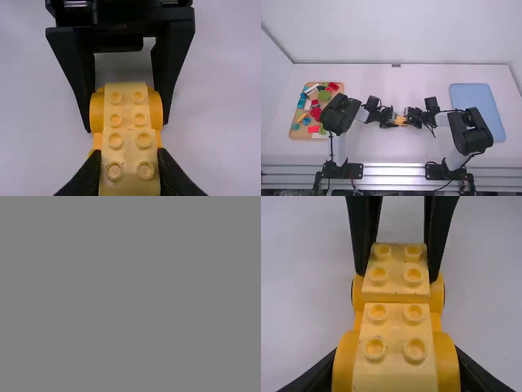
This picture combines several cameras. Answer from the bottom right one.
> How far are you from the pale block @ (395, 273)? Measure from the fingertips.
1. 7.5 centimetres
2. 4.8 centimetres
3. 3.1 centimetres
2. 4.8 centimetres
